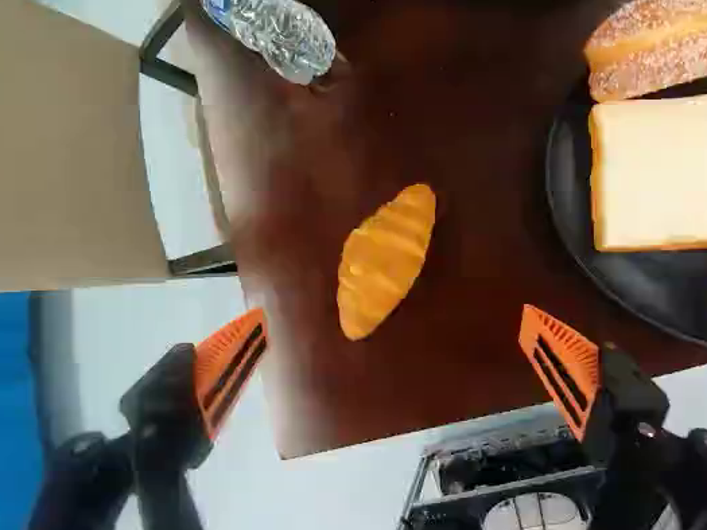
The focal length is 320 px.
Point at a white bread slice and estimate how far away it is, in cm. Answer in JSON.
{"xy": [675, 174], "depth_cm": 21.8}
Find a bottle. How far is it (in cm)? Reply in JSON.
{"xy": [251, 8], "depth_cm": 29.7}
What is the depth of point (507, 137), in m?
0.27
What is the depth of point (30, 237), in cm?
39.2
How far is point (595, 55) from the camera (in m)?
0.22
